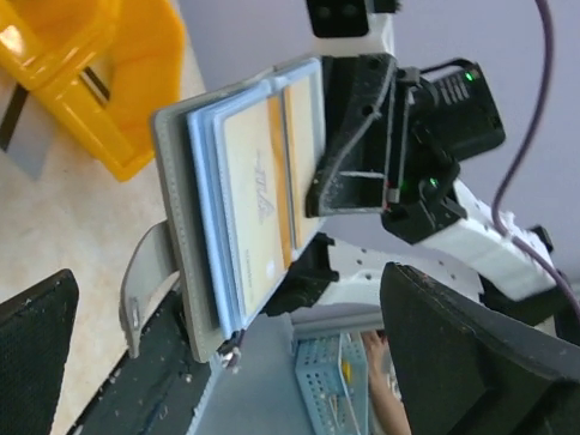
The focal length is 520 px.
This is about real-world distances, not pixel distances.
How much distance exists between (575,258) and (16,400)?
36.89 inches

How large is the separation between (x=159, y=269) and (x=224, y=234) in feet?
0.092

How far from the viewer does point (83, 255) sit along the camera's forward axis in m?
0.406

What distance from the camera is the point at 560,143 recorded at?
81.3 cm

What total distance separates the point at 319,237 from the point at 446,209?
16.5 centimetres

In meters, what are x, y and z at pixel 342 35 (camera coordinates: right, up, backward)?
(0.035, 0.124, -0.357)

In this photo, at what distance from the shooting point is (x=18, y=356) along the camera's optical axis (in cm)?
9.8

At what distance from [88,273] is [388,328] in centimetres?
32.6

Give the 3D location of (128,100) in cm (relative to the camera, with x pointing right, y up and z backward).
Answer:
(-15.4, 11.2, -47.8)

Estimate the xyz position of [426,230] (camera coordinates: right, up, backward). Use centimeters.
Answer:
(11.6, -1.1, -46.4)

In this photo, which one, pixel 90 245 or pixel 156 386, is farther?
pixel 156 386

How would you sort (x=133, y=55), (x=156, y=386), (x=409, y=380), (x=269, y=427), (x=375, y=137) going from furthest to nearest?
(x=269, y=427)
(x=133, y=55)
(x=156, y=386)
(x=375, y=137)
(x=409, y=380)

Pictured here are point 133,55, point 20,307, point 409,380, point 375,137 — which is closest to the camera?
point 20,307

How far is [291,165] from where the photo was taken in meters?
0.255

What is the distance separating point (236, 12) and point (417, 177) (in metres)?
0.485

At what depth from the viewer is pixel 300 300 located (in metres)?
0.564

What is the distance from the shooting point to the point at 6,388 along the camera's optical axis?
0.093 m

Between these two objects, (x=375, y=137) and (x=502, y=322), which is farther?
(x=375, y=137)

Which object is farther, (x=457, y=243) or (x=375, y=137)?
(x=457, y=243)

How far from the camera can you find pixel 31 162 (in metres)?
0.365

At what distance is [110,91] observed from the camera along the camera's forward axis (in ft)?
1.610

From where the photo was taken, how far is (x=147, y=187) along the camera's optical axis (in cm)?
53.9

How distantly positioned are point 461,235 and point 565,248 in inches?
18.32
